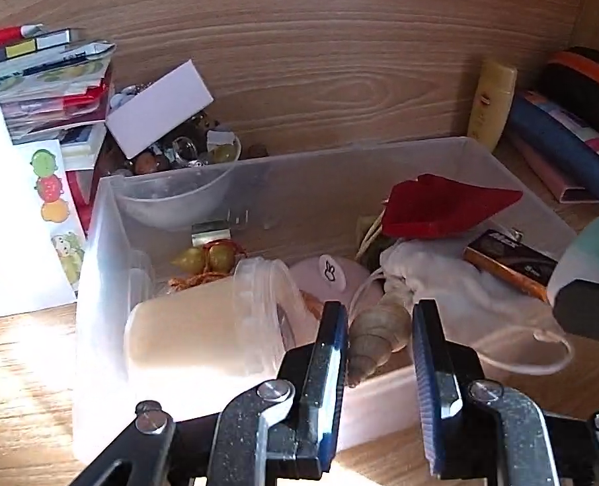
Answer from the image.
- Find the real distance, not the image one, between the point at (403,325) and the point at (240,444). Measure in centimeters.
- 7.3 centimeters
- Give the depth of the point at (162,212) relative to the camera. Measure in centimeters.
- 26.1 centimeters
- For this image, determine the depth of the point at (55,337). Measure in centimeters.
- 23.2 centimeters
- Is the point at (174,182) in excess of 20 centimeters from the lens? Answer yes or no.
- yes
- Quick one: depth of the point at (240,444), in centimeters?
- 7.0 centimeters
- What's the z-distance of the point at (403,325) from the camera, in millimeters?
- 126 millimeters
